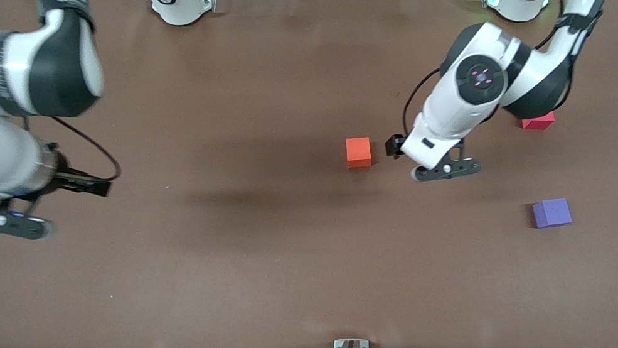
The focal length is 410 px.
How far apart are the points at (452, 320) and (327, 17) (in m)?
0.926
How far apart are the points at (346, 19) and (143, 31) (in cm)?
63.5
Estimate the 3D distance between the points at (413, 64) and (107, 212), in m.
0.939
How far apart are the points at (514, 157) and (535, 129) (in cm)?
10.3
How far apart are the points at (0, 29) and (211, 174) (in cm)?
86.5
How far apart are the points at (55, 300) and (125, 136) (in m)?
0.443
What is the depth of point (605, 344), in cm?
95.8
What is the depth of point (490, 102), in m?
0.547
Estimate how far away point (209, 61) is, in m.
1.248
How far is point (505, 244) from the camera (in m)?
1.042
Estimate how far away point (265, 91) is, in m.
1.209
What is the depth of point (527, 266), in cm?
102.1
